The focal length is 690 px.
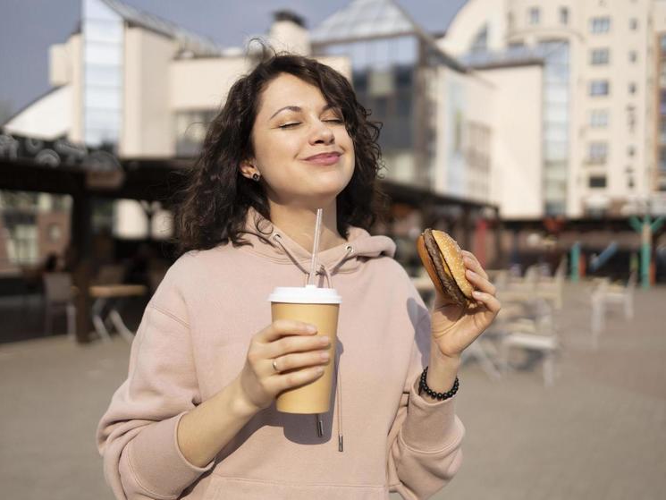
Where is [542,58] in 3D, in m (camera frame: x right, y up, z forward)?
(13.76, 12.58, 45.45)

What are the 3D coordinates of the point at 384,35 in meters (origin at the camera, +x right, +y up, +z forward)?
(2.68, 11.07, 35.66)

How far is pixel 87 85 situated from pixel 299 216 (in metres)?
32.0

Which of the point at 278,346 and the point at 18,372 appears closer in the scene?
the point at 278,346

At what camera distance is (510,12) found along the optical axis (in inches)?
2115

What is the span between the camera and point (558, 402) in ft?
23.7

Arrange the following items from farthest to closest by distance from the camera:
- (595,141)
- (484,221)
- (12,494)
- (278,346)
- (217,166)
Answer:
(595,141) → (484,221) → (12,494) → (217,166) → (278,346)

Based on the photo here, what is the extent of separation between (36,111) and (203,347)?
78.2 ft

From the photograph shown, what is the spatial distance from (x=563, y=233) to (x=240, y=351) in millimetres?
32629

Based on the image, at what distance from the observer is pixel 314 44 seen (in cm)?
3806

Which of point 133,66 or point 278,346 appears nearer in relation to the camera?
point 278,346

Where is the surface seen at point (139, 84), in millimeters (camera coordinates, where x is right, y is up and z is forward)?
(-8586, 7353, 30713)

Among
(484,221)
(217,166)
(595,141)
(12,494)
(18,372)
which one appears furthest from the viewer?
(595,141)

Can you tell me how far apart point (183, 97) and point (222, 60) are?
8.54 feet

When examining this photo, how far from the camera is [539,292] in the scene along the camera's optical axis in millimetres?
12495

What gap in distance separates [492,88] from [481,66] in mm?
2095

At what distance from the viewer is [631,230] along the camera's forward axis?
30227 mm

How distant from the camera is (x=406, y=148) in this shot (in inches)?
1411

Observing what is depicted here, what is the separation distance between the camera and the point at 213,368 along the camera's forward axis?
1.46m

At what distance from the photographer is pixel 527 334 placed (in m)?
8.49

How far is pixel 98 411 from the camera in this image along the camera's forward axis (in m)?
6.60

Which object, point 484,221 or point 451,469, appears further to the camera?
point 484,221

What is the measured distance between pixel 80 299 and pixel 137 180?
323cm
